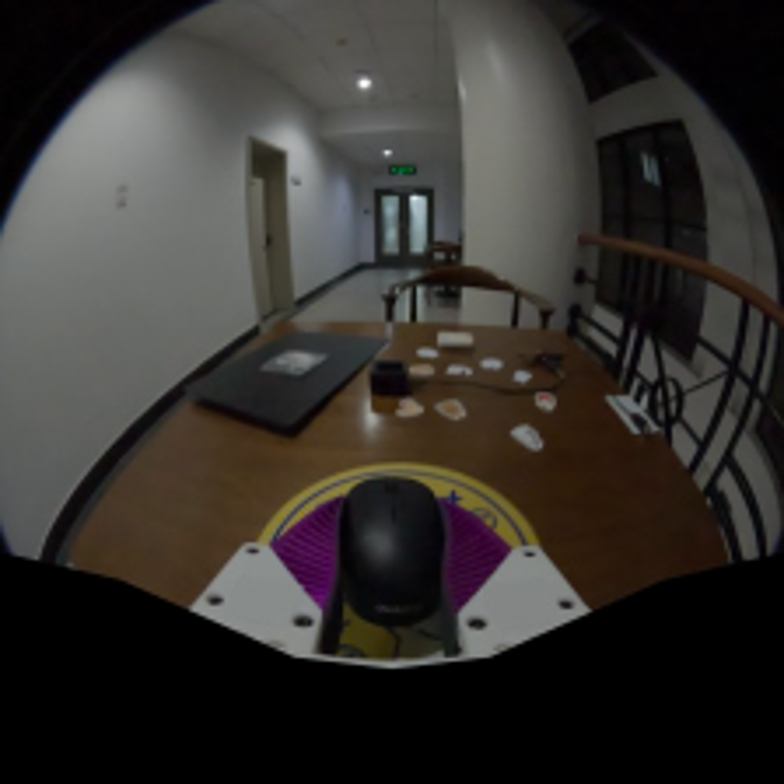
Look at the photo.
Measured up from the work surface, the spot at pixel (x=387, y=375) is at one inch.
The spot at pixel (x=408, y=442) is zero inches above the work surface.
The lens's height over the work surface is eight inches.
